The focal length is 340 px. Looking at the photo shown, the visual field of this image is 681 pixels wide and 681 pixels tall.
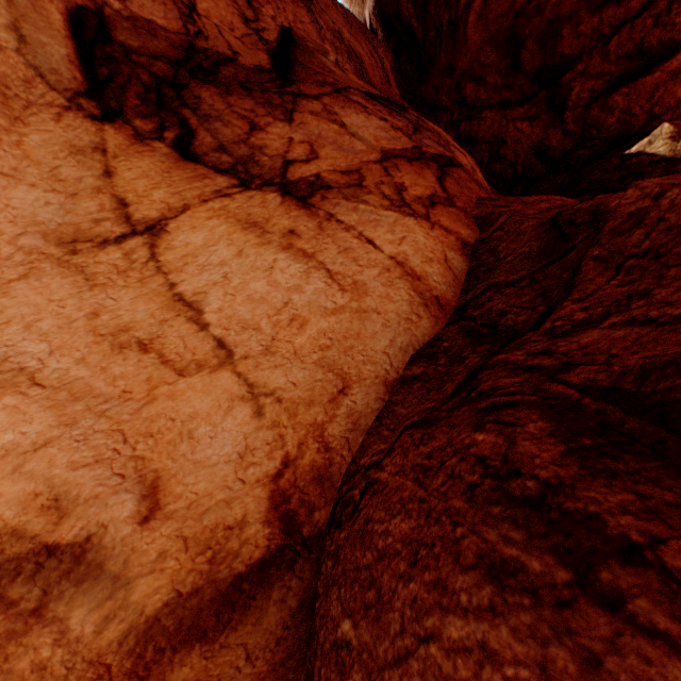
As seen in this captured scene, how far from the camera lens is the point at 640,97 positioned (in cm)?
949

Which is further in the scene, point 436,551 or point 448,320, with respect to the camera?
point 448,320

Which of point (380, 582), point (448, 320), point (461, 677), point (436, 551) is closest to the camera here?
point (461, 677)

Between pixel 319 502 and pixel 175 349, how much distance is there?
75.5 inches

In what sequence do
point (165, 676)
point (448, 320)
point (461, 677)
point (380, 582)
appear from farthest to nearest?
point (448, 320) → point (165, 676) → point (380, 582) → point (461, 677)

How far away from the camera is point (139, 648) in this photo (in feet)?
8.67

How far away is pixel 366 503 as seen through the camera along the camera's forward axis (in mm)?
2598

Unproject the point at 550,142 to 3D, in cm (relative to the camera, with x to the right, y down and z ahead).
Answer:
(689, -651, 1116)

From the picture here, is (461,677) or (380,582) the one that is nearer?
(461,677)

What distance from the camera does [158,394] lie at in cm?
288

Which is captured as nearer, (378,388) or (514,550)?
(514,550)

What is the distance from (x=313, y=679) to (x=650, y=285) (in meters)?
3.85

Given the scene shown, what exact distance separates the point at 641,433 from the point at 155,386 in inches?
127

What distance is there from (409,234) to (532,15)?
35.9 ft

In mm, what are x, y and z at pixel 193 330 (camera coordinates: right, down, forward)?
(-1342, -92, 3102)

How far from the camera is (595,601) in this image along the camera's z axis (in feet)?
3.75

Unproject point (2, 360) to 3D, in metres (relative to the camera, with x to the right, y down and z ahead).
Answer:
(-2.65, 0.15, 2.67)

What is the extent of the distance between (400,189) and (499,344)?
272 cm

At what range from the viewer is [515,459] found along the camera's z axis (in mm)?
1581

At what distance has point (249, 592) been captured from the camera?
2865 millimetres

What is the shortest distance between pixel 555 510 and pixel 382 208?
11.9 ft

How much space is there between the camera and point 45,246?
10.3ft

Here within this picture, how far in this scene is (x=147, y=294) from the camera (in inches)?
123
